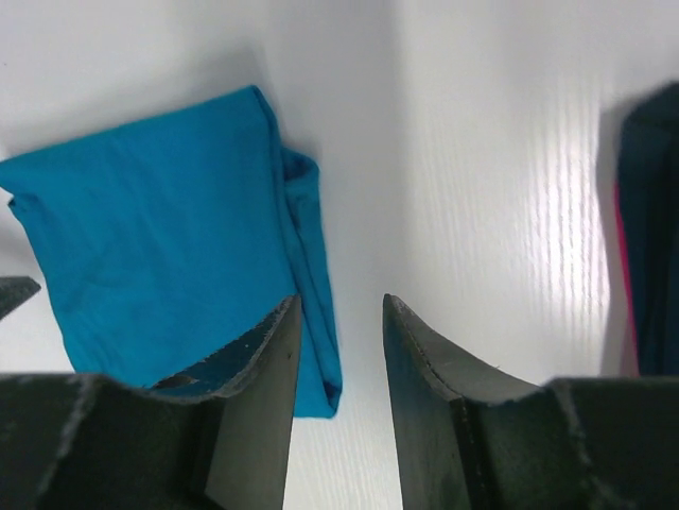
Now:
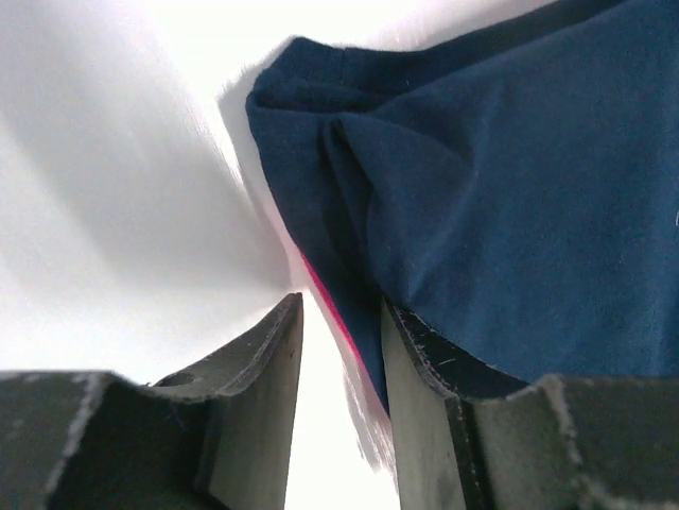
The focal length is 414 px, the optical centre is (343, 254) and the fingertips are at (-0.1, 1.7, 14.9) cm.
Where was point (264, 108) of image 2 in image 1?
[634, 124]
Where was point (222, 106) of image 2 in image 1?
[602, 117]
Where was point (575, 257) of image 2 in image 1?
out of view
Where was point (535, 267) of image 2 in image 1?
out of view
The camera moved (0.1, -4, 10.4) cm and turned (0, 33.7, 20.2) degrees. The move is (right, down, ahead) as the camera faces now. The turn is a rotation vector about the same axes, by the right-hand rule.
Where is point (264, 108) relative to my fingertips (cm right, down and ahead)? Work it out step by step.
Same point in image 1: (634, 124)
Lens distortion: too large to triangulate
Depth ~ 13.2 cm
Right of the camera = (x - centre x) * depth / focal length = (264 - 343) * 13.2 / 414 = -2.5 cm
Down from the camera = (y - centre y) * depth / focal length = (108 - 254) * 13.2 / 414 = -4.7 cm
Offset = (right, down, depth) - fingertips = (-2.5, -4.7, 13.2) - (-0.1, 1.7, 14.9) = (-2.4, -6.4, -1.7) cm
Is that point where the fingertips would close? no
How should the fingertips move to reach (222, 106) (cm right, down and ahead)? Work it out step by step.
Same point in image 1: (602, 117)
Lens distortion: too large to triangulate
Depth ~ 13.7 cm
Right of the camera = (x - centre x) * depth / focal length = (222 - 343) * 13.7 / 414 = -4.0 cm
Down from the camera = (y - centre y) * depth / focal length = (106 - 254) * 13.7 / 414 = -4.9 cm
Offset = (right, down, depth) - fingertips = (-4.0, -4.9, 13.7) - (-0.1, 1.7, 14.9) = (-3.9, -6.6, -1.2) cm
Is that point where the fingertips would close? no
